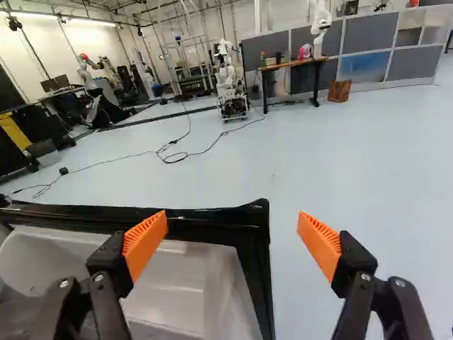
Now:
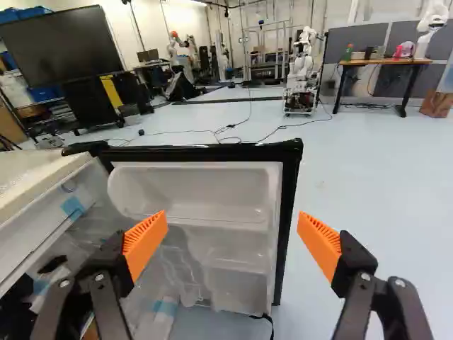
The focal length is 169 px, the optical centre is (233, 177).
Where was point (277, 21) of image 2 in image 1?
[193, 37]
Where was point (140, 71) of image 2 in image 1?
[48, 102]
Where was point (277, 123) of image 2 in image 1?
[219, 130]
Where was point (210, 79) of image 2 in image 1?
[138, 99]
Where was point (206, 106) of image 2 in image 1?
[139, 127]
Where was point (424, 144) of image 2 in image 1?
[338, 124]
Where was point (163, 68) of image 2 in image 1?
[78, 94]
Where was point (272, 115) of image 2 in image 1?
[211, 124]
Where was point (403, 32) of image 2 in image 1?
[301, 37]
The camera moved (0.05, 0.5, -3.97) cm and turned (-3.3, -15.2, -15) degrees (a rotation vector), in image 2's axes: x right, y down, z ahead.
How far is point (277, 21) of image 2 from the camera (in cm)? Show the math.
In image 1: (193, 37)
Lens distortion: small
With the camera's turn undone = (193, 37) rotated by (3.3, 15.2, 15) degrees = (278, 20)
Parallax in x = 278 - 277 = 1 px, too small to triangulate
Depth by eye ~ 581.4 cm
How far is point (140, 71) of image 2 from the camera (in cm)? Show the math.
In image 1: (48, 102)
Lens distortion: too large to triangulate
Depth by eye ~ 574.4 cm
